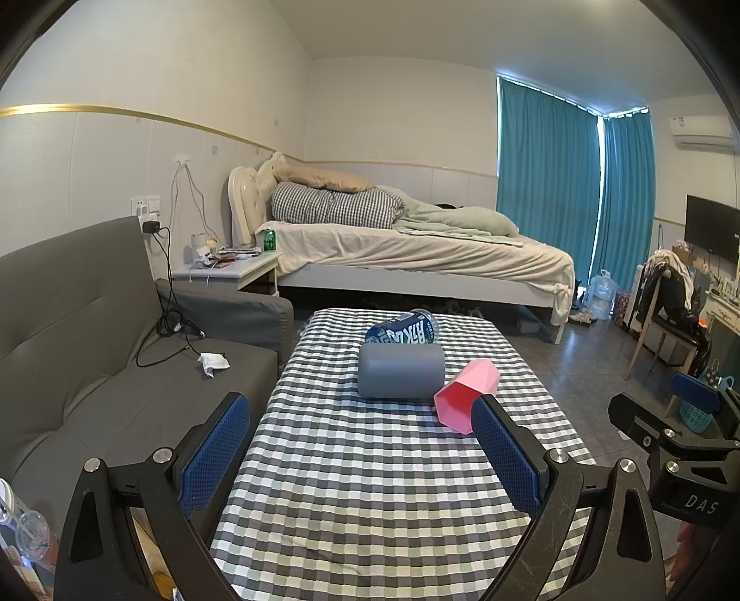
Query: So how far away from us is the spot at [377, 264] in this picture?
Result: 1.55 metres
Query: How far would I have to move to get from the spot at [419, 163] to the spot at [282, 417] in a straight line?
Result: 2.95 metres
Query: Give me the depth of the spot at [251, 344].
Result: 0.88 metres
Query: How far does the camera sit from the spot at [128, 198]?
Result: 0.74 metres
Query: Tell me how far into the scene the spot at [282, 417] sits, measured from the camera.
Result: 0.31 metres
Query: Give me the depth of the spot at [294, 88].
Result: 2.02 metres
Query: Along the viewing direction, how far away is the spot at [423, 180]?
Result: 2.66 metres
